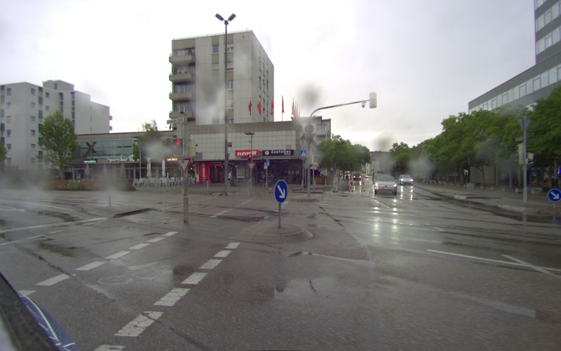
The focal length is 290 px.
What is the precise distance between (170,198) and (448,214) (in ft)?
53.9

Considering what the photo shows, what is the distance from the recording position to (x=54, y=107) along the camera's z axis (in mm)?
63923

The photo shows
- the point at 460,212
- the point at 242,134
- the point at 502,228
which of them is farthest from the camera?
the point at 242,134

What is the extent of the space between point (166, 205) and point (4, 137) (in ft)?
218

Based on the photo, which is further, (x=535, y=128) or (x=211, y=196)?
(x=535, y=128)

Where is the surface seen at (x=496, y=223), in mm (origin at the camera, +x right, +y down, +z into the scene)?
(7331, 1566, 9706)

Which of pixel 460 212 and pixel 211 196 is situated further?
pixel 211 196

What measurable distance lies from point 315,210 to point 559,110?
2758 centimetres

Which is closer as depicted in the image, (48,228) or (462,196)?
(48,228)

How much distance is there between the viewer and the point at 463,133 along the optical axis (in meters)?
48.4

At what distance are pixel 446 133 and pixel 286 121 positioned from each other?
32995 millimetres

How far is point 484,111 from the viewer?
50160mm

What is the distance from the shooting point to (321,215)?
37.8 ft

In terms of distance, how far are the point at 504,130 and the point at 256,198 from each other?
117 ft

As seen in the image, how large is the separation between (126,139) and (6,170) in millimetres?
34621

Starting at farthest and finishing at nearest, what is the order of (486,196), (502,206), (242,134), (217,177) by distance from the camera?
(217,177)
(242,134)
(486,196)
(502,206)

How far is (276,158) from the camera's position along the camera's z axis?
36694 mm

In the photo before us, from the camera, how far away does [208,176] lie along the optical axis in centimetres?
3984

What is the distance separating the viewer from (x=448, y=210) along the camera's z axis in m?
13.2

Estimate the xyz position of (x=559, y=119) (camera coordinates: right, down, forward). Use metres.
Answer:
(24.60, -4.65, 25.31)

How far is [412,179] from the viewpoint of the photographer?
4397 centimetres

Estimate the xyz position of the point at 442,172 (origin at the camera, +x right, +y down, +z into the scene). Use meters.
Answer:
(45.47, -0.62, 79.47)

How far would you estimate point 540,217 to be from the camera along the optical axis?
46.0 feet
